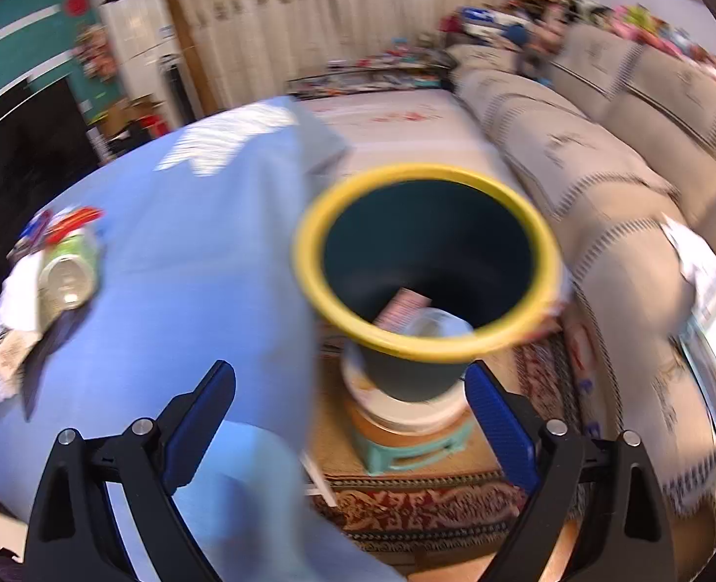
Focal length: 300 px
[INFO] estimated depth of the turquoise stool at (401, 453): 48.0 cm
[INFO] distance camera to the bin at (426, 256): 39.8 cm
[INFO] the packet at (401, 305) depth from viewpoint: 44.8 cm
